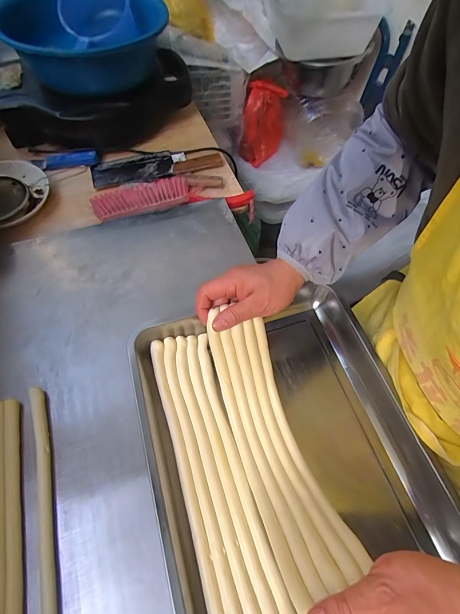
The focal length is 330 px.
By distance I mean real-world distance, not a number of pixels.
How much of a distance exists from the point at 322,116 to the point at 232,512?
1094 millimetres

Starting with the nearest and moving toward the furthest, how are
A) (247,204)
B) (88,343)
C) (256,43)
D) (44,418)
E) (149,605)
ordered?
1. (149,605)
2. (44,418)
3. (88,343)
4. (247,204)
5. (256,43)

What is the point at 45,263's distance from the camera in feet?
1.983

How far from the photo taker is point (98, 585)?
1.243ft

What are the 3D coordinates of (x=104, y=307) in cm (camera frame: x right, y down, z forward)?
(-20.6, 0.0, 55.0)

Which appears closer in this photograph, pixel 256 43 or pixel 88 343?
pixel 88 343

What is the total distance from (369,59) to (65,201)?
3.171 feet

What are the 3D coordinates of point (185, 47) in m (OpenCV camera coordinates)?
(-0.137, -0.793, 1.018)

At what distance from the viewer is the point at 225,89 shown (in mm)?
1113

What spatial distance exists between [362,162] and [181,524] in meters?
0.484

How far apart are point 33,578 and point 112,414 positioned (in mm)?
195

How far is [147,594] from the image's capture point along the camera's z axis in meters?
0.379

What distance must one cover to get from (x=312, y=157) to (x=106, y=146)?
0.775 meters

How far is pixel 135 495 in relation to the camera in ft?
1.428

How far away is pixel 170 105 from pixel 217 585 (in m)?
0.944

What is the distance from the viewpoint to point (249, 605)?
36.2cm

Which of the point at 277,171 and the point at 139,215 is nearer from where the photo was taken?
the point at 139,215

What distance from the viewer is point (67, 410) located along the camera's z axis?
0.484 m

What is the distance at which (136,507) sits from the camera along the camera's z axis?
42.7 cm

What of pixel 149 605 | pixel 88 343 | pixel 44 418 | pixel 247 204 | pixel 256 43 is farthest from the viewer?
pixel 256 43

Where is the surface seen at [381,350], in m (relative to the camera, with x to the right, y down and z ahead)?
(0.221, 0.063, 0.485)

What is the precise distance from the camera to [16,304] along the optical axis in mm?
569

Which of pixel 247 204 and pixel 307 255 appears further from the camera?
pixel 247 204
